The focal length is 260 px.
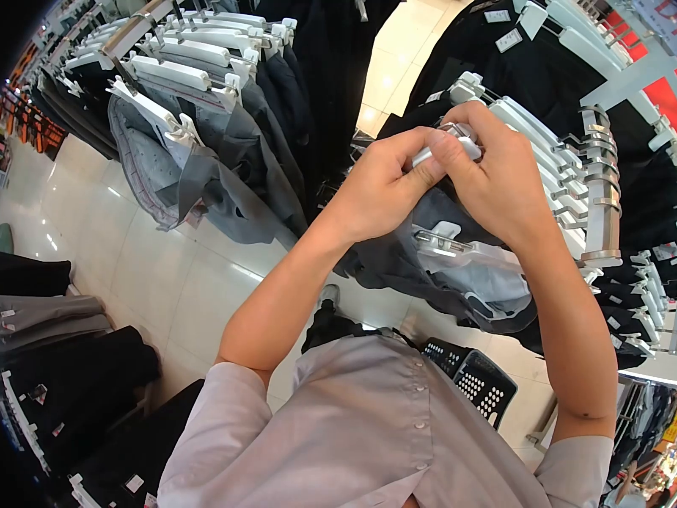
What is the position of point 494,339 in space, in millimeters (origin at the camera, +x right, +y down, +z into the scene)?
(976, 548, 1364)

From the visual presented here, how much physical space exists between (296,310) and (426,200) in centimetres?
15.8

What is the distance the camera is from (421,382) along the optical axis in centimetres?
31.7

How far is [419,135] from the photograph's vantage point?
0.608 feet

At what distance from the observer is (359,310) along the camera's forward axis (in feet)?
4.908

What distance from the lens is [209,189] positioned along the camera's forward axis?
0.376m

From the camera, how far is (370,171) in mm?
186

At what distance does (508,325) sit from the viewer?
14.17 inches

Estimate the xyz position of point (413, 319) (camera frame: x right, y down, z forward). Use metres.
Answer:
(0.408, 0.366, 1.365)

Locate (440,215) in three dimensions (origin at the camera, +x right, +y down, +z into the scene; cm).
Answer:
(9.0, -3.4, 21.8)

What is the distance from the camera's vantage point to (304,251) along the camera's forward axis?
0.721 feet

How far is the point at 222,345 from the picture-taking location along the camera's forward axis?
267 mm

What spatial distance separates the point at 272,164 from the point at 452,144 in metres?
0.293

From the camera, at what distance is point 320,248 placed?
21.4 cm

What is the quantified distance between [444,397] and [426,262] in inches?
8.29
